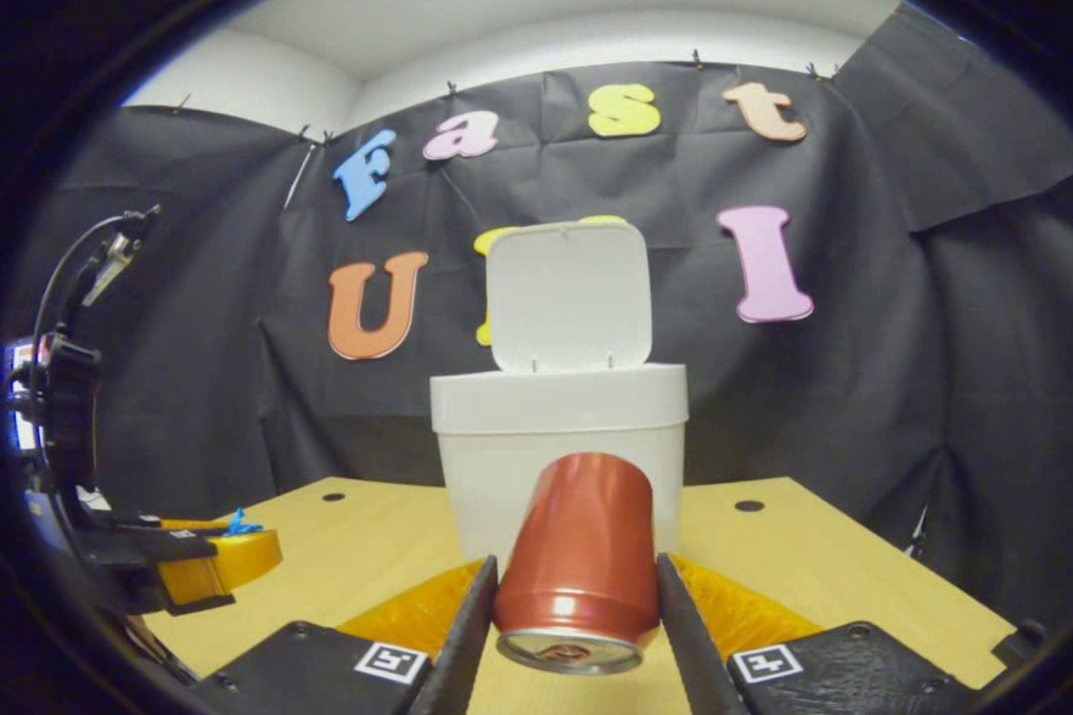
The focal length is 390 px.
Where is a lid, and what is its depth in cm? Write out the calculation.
Location: (571, 319)
Edges: (488, 301), (649, 292)
Size in pixels = √((649 - 488)² + (301 - 292)²) = 161 px
True size ≈ 19.0 cm
Distance = focal length · true size / size in pixels = 390 · 19.0 / 161 = 46.0 cm
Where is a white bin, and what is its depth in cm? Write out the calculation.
Location: (571, 398)
Edges: (430, 405), (684, 380)
Size in pixels = √((684 - 430)² + (405 - 380)²) = 255 px
True size ≈ 18.2 cm
Distance = focal length · true size / size in pixels = 390 · 18.2 / 255 = 27.8 cm
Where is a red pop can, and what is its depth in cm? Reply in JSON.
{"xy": [576, 608], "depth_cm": 9.9}
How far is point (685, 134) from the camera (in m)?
0.74
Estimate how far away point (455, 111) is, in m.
0.84
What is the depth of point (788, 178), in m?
0.67
